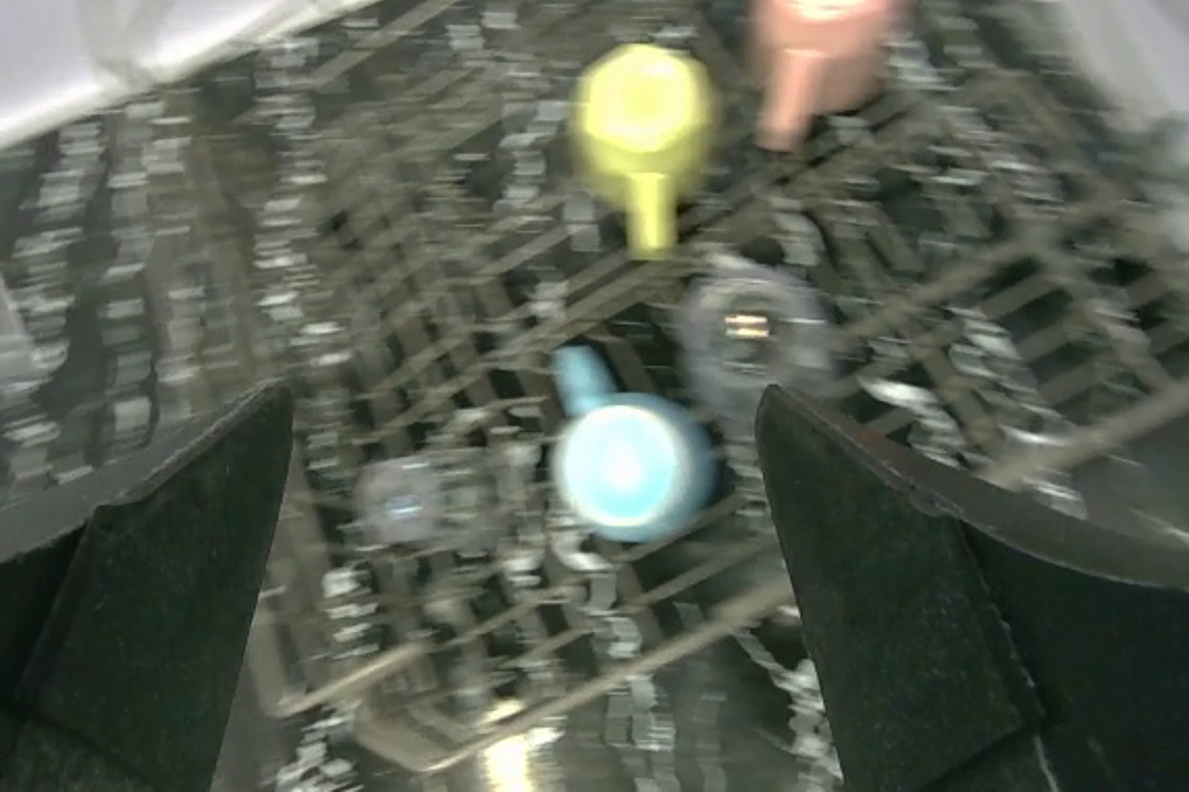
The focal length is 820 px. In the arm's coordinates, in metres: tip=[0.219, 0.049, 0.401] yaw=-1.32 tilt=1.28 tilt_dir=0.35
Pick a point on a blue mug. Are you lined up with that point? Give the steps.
Blue mug: pixel (632, 458)
Where the gripper would land if lowered straight down: (746, 564)
Gap right in the picture ≈ -0.033 m
Gap up in the picture ≈ 0.039 m
Picture right, in the arm's axes = (cos(yaw), sin(yaw)) = (cos(-1.32), sin(-1.32)) = (0.248, -0.969)
Picture up, in the arm's axes = (-sin(yaw), cos(yaw)) = (0.969, 0.248)
Move = gap right × picture right + gap up × picture up = -0.033 × (0.248, -0.969) + 0.039 × (0.969, 0.248) = (0.030, 0.042) m
New position = tip + move = (0.219, 0.049) + (0.030, 0.042) = (0.249, 0.091) m
Distance to move = √(0.030² + 0.042²) = 0.052 m
Lined up (within 0.02 m)? 0.052 ≥ 0.02, so no
